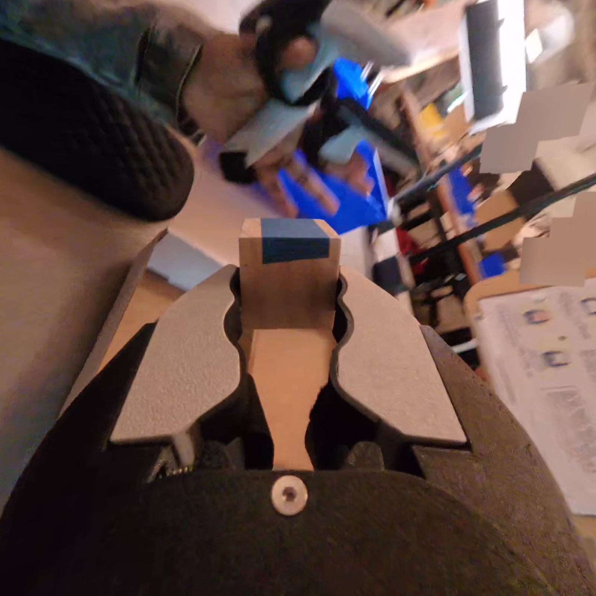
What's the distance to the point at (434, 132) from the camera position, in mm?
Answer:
It's roughly 2678 mm from the lens.
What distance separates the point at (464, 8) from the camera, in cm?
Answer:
Roughly 61.5 cm from the viewpoint.
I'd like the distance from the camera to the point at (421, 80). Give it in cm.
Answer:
About 408.3 cm from the camera.
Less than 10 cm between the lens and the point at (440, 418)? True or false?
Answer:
True.
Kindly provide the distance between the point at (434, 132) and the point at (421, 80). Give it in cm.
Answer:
It's about 211.7 cm.
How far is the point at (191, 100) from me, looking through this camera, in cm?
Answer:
The camera is 21.1 cm from the point at (191, 100).
